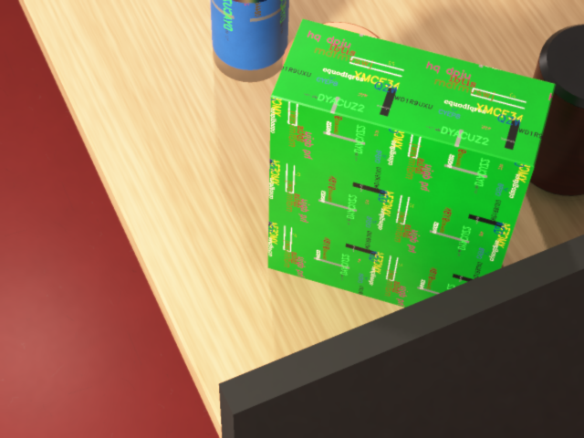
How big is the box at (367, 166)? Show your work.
Actual size ≈ 15.0 cm
Edges: (270, 141), (520, 206)
Apparent size = √((520 - 270)² + (206 - 141)²) = 258 px
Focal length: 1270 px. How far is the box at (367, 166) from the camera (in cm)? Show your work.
Depth = focal length · actual size / apparent size = 1270 · 15.0 / 258 = 73.8 cm
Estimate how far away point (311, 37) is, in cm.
73.9
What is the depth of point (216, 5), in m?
0.91
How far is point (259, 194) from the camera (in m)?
0.92
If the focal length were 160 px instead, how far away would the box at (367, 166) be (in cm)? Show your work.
Depth = focal length · actual size / apparent size = 160 · 15.0 / 258 = 9.3 cm
